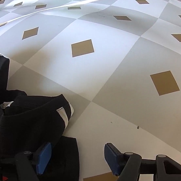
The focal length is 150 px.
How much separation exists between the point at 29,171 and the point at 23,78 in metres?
0.234

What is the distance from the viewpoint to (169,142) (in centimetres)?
17.3

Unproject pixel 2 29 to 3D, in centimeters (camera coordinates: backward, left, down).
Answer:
(-38.7, 26.6, -20.3)

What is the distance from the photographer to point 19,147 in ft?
0.545

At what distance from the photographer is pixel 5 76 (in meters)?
0.216

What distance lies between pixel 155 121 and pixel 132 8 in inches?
16.20

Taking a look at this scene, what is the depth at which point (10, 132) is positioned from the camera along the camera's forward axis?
0.539 ft

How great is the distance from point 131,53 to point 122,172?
0.786 ft

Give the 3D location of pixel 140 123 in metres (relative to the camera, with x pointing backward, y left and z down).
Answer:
(-0.192, -0.069, 0.043)

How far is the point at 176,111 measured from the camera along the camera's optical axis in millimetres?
197

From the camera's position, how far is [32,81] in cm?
25.9

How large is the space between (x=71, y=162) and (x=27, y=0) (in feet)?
2.390

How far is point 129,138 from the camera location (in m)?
0.182

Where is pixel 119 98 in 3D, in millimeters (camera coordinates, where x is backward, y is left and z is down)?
(-219, -43, 12)

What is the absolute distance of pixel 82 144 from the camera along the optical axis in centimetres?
18.5

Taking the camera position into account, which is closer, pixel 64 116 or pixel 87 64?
pixel 64 116

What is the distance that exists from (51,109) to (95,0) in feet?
1.646

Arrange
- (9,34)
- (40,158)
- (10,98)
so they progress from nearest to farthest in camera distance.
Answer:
(40,158) < (10,98) < (9,34)

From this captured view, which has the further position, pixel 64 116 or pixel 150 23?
pixel 150 23

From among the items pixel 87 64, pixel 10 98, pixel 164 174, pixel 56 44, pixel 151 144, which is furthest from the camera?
pixel 56 44

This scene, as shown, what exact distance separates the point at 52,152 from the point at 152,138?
130mm

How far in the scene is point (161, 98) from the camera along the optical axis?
0.212 metres

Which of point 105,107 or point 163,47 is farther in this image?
point 163,47
